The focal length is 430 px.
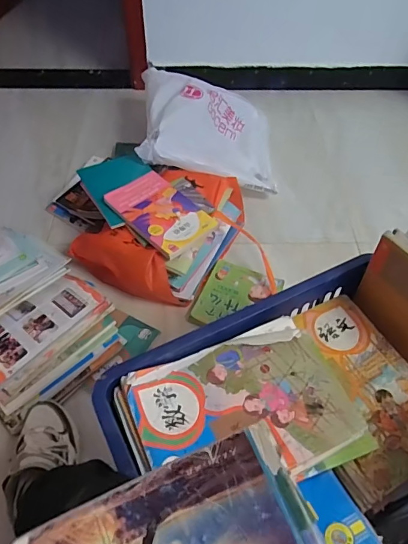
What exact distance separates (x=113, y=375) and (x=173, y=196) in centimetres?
54.3

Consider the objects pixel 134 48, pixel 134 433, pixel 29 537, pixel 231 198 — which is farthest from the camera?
pixel 134 48

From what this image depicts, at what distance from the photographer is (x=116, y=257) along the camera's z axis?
93.1 centimetres

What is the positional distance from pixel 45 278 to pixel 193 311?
356 mm

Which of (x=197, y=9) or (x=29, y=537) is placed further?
(x=197, y=9)

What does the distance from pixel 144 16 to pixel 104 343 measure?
3.748 feet

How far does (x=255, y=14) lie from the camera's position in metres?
1.480

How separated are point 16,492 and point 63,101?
1.281m

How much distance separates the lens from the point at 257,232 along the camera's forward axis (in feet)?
3.760

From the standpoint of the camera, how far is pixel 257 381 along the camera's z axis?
0.566 m

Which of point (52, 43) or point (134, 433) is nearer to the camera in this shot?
point (134, 433)

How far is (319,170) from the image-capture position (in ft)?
4.386

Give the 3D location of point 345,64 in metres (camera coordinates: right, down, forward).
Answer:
(0.513, -0.753, 1.558)

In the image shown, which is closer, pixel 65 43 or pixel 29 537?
pixel 29 537

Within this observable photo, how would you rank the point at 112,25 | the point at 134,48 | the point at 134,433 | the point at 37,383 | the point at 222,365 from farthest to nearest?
the point at 112,25 > the point at 134,48 > the point at 37,383 > the point at 222,365 > the point at 134,433

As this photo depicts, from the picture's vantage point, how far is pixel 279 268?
105.9 centimetres

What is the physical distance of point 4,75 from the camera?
1.655 metres

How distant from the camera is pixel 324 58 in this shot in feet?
5.050

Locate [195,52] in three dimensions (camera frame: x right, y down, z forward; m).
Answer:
(-0.031, -0.787, 1.540)

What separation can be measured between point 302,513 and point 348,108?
1.519 metres

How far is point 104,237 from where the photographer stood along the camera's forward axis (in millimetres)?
956

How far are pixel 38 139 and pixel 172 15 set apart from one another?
633mm

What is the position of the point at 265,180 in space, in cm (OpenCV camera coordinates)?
(17.0, -25.3, 118.7)
